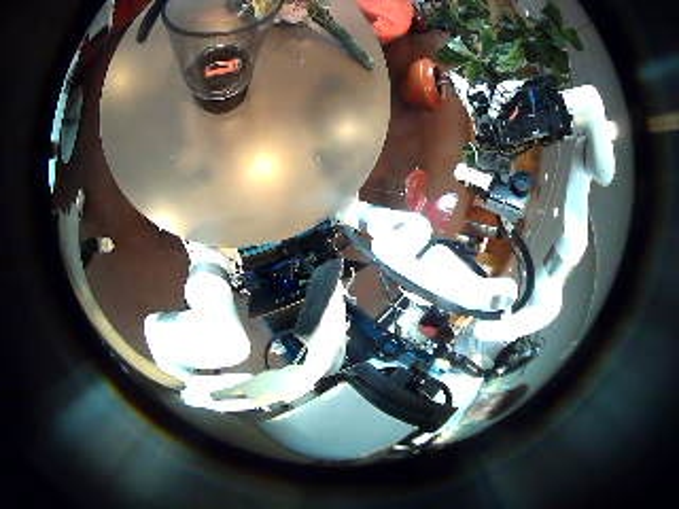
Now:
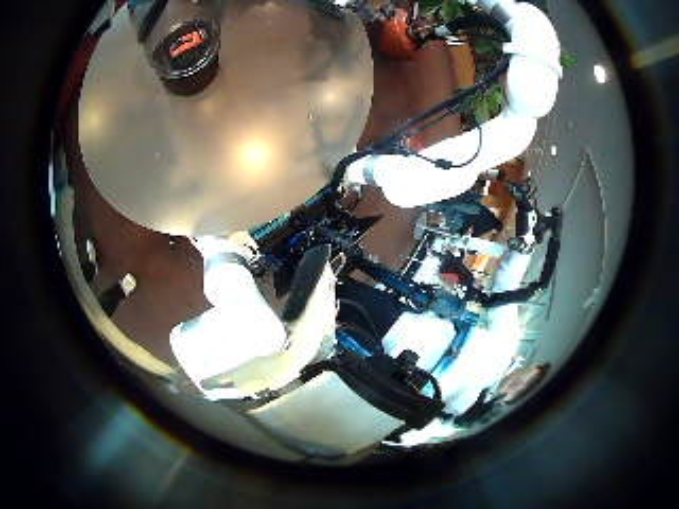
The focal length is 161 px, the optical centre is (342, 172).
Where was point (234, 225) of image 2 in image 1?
[229, 242]
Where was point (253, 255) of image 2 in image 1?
[236, 270]
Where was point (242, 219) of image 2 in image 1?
[236, 236]
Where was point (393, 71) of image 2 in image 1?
[411, 120]
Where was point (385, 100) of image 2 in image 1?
[396, 146]
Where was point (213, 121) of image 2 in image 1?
[231, 142]
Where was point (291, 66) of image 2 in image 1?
[314, 107]
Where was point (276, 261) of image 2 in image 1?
[256, 281]
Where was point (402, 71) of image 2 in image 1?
[419, 120]
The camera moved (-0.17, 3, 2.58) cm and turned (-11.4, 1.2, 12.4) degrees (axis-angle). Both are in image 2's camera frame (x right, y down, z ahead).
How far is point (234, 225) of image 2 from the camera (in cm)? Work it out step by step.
In image 1: (229, 242)
Lens distortion: too large to triangulate
Depth by eye ≈ 29.1 cm
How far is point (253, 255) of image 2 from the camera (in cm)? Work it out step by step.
In image 1: (236, 270)
Lens distortion: too large to triangulate
Depth by eye ≈ 38.1 cm
